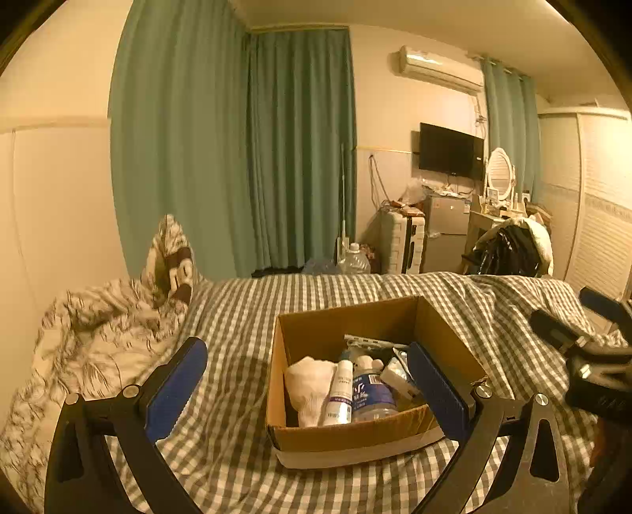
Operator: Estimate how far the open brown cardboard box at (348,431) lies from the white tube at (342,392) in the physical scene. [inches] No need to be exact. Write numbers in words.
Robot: Three inches
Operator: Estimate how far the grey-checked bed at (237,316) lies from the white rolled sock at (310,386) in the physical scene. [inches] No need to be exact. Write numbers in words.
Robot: Ten inches
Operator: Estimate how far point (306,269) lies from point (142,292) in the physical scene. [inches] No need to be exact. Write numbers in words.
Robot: Sixty-nine inches
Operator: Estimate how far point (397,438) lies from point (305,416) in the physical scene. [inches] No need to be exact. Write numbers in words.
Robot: Four inches
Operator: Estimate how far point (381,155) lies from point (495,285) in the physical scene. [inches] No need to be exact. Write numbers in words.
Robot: Sixty-eight inches
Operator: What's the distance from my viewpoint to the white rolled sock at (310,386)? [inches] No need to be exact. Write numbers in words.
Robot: Ten inches
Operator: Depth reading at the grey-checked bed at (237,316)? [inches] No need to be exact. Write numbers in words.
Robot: Eighteen inches
